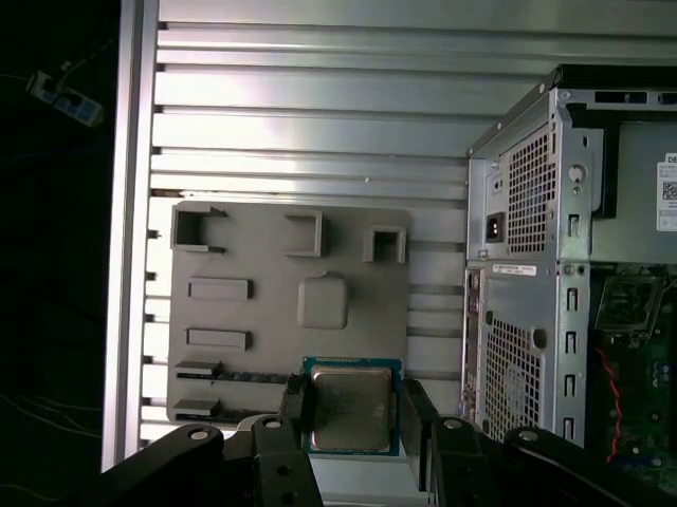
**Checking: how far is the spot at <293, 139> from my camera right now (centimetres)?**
39.1 centimetres.

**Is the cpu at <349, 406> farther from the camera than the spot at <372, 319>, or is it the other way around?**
The spot at <372, 319>, it's more distant.

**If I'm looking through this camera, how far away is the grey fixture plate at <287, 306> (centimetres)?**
It's roughly 38.4 centimetres from the lens.

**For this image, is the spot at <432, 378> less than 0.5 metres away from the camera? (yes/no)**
Yes.

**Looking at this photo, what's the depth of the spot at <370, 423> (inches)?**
6.1 inches or so.

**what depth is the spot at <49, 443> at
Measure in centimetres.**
Approximately 125.7 centimetres.

